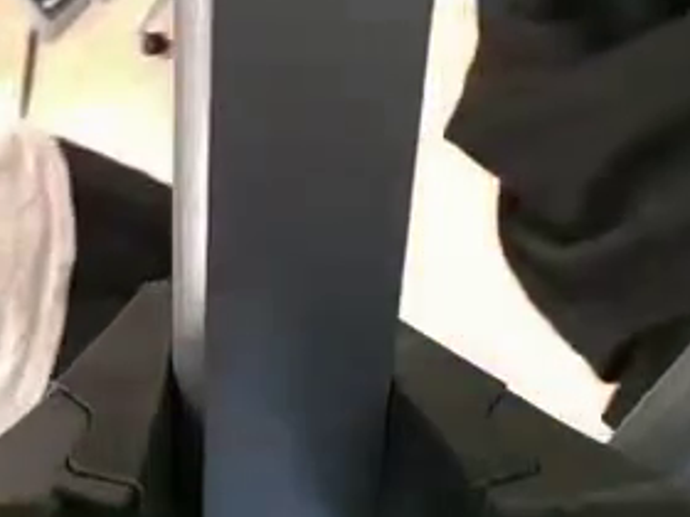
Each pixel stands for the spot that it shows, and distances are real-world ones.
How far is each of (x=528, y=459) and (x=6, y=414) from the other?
2.137ft

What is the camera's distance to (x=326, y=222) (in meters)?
0.069

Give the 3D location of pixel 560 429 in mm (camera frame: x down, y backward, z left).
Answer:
(14, -74, -18)

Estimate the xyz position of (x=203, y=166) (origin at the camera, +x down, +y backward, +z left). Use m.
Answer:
(-0.008, -0.064, 0.012)

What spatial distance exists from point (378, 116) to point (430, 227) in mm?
410

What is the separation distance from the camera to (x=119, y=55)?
2.218 metres

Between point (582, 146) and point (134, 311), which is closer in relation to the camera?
point (134, 311)

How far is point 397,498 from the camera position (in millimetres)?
80

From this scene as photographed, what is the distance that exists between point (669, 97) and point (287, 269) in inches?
11.67

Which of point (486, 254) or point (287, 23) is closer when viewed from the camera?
point (287, 23)

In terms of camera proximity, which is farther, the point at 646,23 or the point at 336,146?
the point at 646,23

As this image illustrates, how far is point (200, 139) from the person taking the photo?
0.063 metres

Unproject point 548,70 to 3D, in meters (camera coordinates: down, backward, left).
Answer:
(-0.086, -0.377, -0.089)

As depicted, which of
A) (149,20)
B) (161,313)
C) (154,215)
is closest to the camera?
(161,313)

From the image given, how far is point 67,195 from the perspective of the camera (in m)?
0.710

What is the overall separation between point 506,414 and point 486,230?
15.03 inches

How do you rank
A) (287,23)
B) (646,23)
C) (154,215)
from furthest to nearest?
1. (154,215)
2. (646,23)
3. (287,23)

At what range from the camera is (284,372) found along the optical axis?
0.074m

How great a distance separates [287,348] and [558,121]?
320mm

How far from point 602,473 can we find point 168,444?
0.035m

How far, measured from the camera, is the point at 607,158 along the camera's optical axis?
35.6 cm

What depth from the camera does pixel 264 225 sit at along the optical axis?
0.067 meters

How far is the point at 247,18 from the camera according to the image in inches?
2.32
